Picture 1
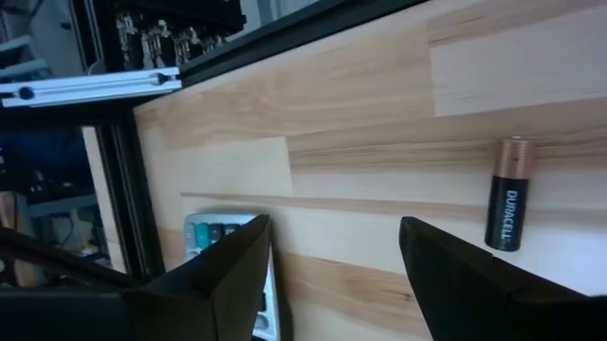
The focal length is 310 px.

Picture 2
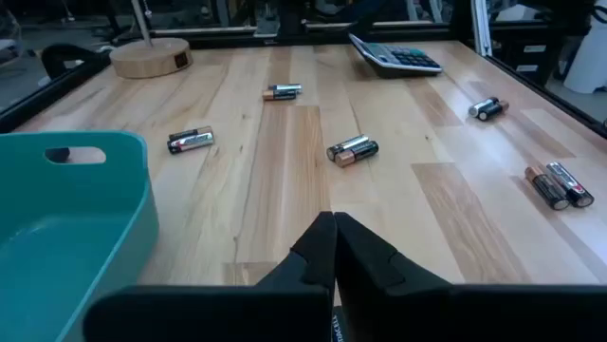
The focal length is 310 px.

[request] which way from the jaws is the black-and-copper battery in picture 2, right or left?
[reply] Right
